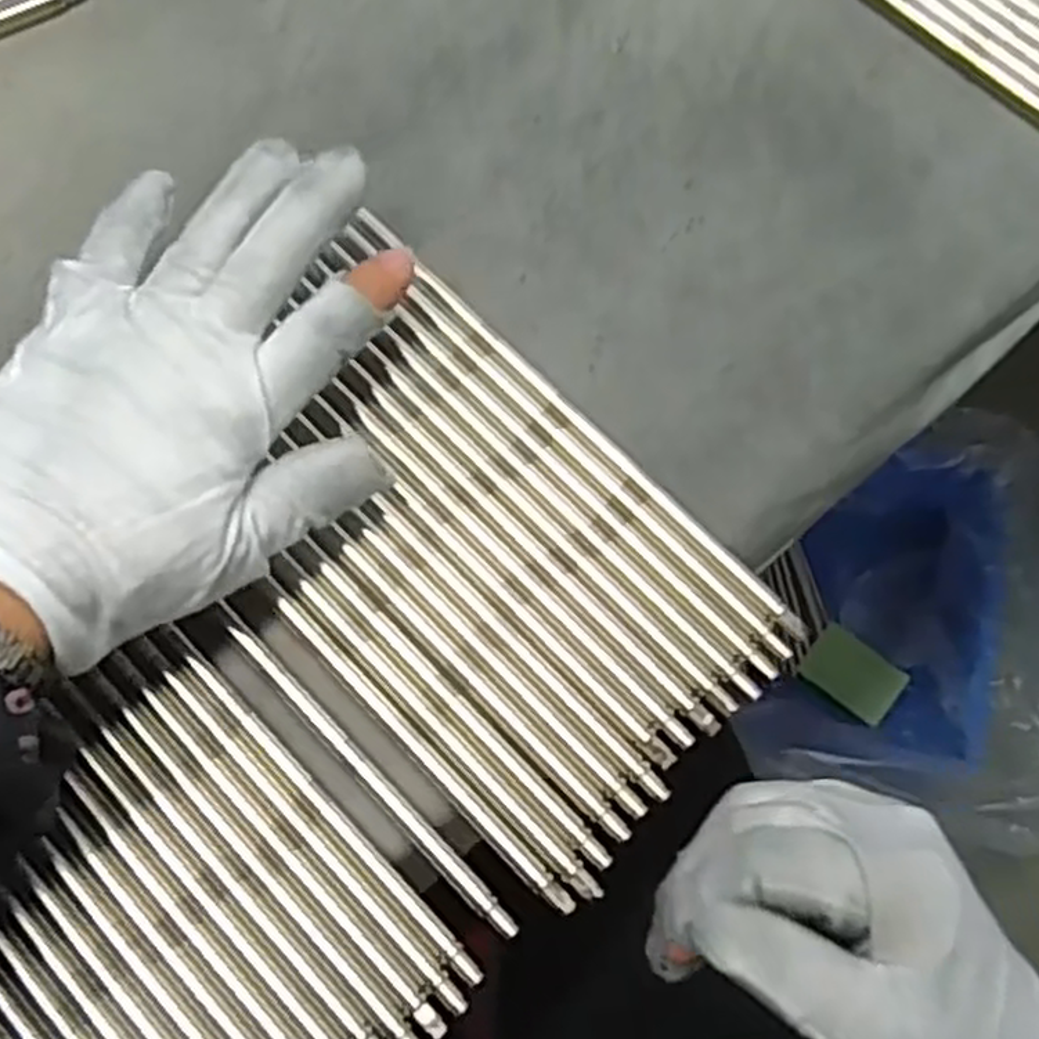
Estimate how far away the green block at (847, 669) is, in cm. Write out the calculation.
Edge pixels: (810, 644), (895, 706)
Actual span ≈ 10.5 cm
Apparent span = sqrt((895 - 810)^2 + (706 - 644)^2) = 105 px
Focal length ≈ 1020 px
Depth = focal length * actual span / apparent span = 1020 * 10.5 / 105 = 102.0 cm
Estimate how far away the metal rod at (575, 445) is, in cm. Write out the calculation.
Edge pixels: (406, 302), (788, 661)
Actual span ≈ 16.4 cm
Apparent span = sqrt((788 - 406)^2 + (661 - 302)^2) = 524 px
Depth = focal length * actual span / apparent span = 1020 * 16.4 / 524 = 31.9 cm
